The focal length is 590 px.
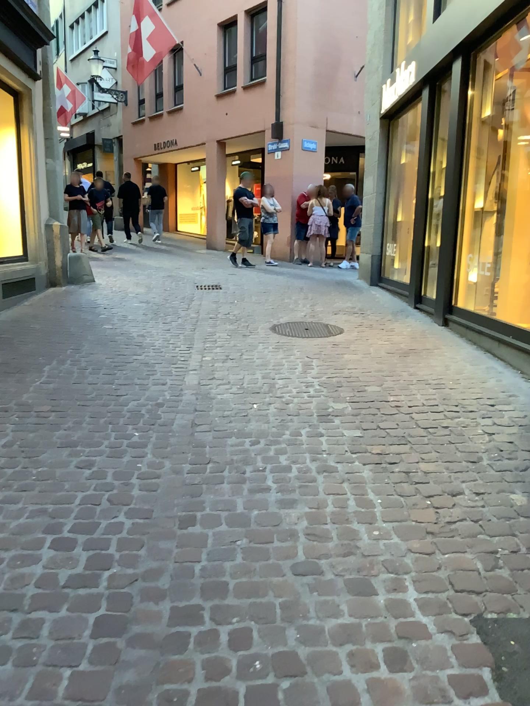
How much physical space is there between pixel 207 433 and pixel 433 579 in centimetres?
153

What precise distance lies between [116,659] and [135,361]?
2.99 m

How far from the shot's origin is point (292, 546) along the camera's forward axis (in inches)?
84.1

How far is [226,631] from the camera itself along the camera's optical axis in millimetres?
1706

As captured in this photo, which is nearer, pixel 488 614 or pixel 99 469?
pixel 488 614

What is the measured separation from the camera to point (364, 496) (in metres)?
2.51

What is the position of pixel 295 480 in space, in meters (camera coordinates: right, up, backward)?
(0.14, -0.61, -2.66)

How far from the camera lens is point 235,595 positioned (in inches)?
73.2

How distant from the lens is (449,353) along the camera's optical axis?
15.5 ft

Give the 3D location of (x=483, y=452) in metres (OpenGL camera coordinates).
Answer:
(1.09, -0.53, -2.93)

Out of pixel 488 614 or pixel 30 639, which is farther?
pixel 488 614

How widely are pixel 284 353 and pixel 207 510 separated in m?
2.45

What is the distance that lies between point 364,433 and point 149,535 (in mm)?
1400

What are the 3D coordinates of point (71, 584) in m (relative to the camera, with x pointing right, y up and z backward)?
(-0.62, -0.77, -1.90)

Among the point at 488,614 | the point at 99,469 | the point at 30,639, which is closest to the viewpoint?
the point at 30,639

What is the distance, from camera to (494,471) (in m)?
2.72

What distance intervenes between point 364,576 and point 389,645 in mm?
313

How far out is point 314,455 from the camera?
2918 mm

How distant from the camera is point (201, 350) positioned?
481 centimetres

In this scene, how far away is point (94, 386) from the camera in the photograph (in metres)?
3.85

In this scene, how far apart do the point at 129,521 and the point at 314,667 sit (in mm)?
976

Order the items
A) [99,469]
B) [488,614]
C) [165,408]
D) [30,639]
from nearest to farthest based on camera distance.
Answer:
1. [30,639]
2. [488,614]
3. [99,469]
4. [165,408]
